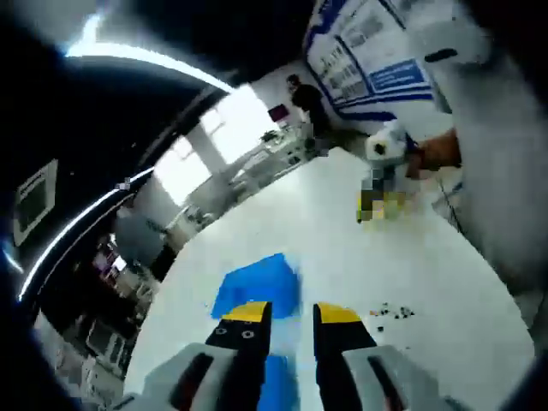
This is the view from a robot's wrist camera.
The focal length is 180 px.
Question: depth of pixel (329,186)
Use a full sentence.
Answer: The distance between the lens and pixel (329,186) is 59 cm.

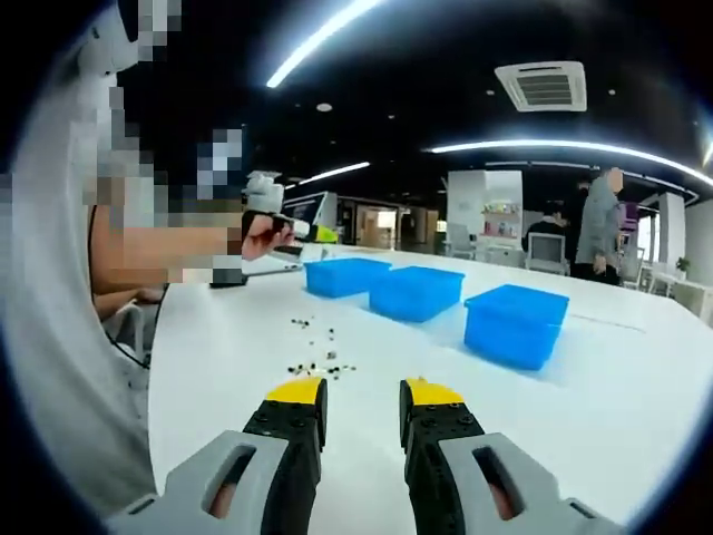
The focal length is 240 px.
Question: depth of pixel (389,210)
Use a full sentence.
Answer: The distance between the lens and pixel (389,210) is 444 cm.

